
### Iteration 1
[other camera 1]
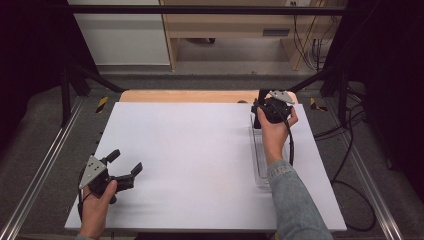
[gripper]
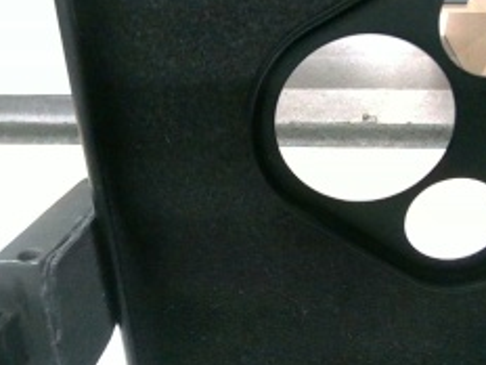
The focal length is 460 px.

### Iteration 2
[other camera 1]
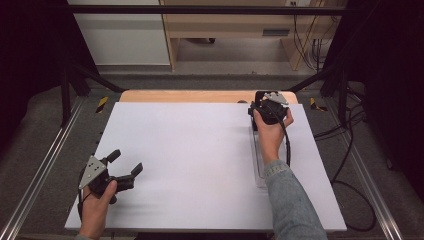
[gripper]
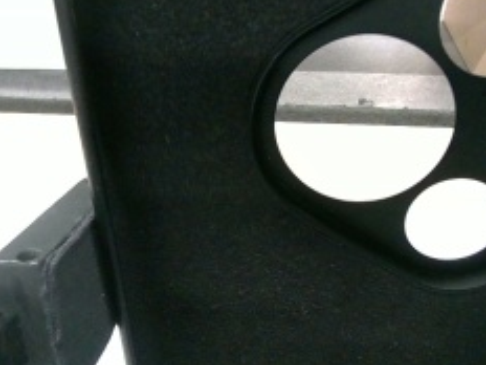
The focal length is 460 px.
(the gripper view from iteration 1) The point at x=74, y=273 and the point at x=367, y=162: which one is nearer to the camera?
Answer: the point at x=74, y=273
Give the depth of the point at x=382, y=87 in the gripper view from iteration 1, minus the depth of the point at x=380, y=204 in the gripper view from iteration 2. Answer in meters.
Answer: 1.484 m
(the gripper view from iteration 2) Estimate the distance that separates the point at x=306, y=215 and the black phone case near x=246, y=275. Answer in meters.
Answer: approx. 0.015 m
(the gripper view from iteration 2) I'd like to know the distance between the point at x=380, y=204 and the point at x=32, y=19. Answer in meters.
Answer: approx. 1.496 m
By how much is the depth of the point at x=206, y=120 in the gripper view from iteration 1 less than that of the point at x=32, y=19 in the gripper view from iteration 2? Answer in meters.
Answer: 1.280 m
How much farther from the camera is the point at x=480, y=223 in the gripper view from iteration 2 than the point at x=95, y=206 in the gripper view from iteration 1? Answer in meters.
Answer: 0.161 m
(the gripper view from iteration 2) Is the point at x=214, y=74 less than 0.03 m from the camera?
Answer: nope
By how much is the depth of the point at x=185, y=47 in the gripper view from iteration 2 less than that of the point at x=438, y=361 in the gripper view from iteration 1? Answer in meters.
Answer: 0.020 m
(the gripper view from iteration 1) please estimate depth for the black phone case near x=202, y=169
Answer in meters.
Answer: approx. 0.070 m
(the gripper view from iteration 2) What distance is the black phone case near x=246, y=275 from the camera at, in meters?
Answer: approx. 0.076 m
